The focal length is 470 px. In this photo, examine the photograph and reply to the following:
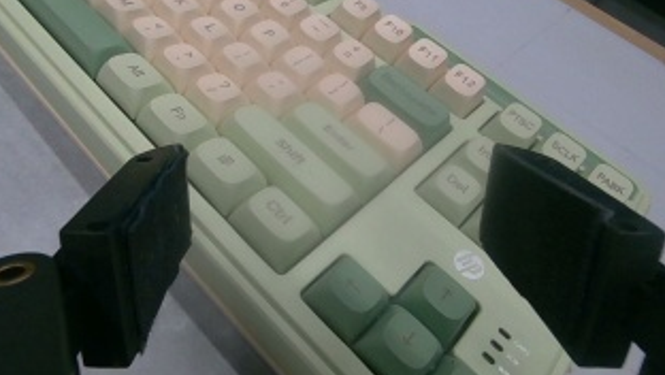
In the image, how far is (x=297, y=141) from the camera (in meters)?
0.152

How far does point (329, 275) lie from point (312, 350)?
0.065 feet

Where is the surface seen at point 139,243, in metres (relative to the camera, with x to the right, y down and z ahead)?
(-0.030, 0.009, 0.070)

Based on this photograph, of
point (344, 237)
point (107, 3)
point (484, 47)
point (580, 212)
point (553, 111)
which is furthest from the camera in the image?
point (484, 47)

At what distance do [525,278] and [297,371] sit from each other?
2.50 inches

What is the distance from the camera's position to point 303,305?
0.126 m

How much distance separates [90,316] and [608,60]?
0.372 meters

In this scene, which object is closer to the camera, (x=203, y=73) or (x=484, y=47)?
(x=203, y=73)

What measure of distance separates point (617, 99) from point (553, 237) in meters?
0.272

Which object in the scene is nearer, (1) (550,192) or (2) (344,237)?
(1) (550,192)

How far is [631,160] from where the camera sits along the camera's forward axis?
0.266 meters

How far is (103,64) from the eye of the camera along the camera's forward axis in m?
0.153

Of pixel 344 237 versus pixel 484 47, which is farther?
pixel 484 47

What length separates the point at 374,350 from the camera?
121mm

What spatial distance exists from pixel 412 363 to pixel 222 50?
0.123 m

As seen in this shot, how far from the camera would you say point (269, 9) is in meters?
0.191

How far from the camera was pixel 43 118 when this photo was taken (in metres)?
0.160

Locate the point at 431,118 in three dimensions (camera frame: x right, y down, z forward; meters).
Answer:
(0.036, -0.026, 0.173)

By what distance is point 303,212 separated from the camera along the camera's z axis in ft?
0.465

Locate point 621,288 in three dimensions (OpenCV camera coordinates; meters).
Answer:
(0.043, 0.015, 0.073)

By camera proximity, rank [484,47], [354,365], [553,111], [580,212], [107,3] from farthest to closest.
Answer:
[484,47], [553,111], [107,3], [354,365], [580,212]

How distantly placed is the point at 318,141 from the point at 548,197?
0.085m

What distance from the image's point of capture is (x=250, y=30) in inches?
7.07
